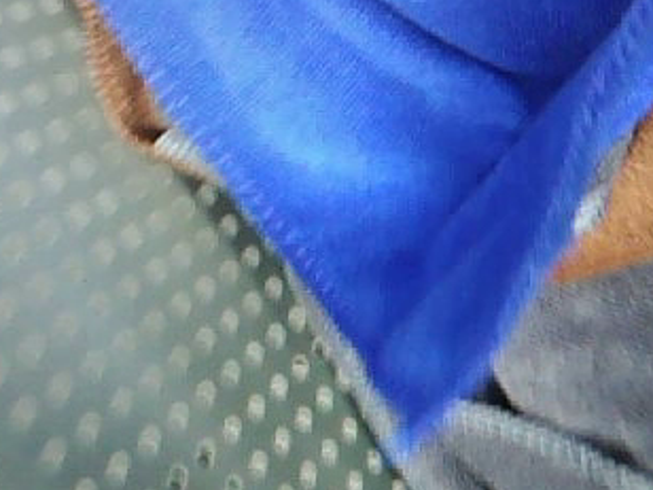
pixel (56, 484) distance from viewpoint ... 214 mm
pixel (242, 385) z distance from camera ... 258 mm
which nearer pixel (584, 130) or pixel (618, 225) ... pixel (584, 130)
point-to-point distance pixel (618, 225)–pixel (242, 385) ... 98 mm
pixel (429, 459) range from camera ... 261 mm
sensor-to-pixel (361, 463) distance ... 269 mm
